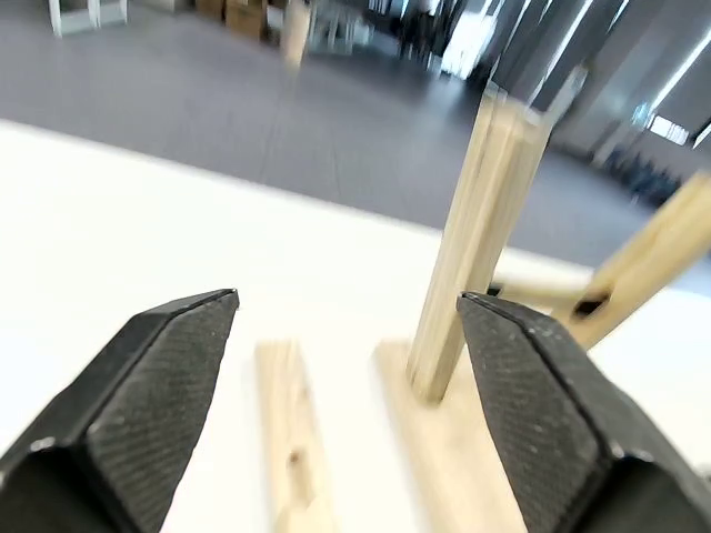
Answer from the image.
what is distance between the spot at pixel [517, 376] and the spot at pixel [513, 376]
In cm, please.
0.1 cm.
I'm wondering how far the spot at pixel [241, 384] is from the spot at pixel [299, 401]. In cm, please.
4.4 cm.
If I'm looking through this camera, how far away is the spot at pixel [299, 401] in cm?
25.0 cm.
